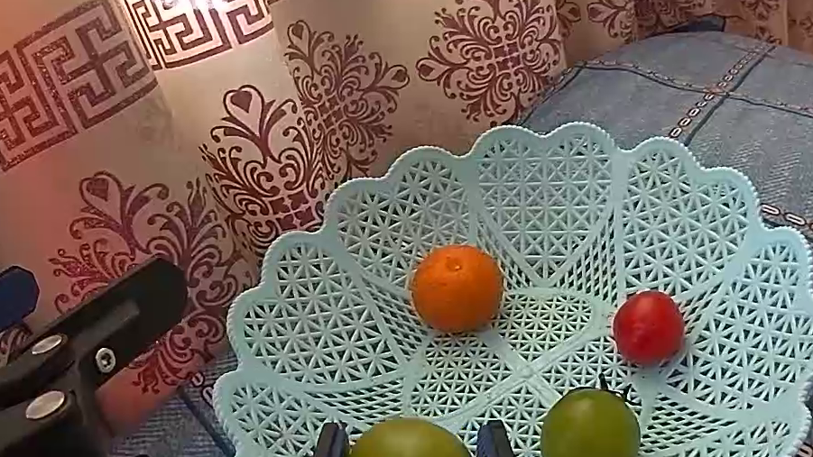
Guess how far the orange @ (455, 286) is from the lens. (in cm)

Approx. 22.6 cm

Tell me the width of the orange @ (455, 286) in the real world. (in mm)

Approx. 38 mm

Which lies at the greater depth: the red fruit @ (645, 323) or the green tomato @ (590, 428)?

The red fruit

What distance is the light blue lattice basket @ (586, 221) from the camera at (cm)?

Approx. 24.9 cm

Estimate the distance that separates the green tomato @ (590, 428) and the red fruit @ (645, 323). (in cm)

Approx. 5.5 cm

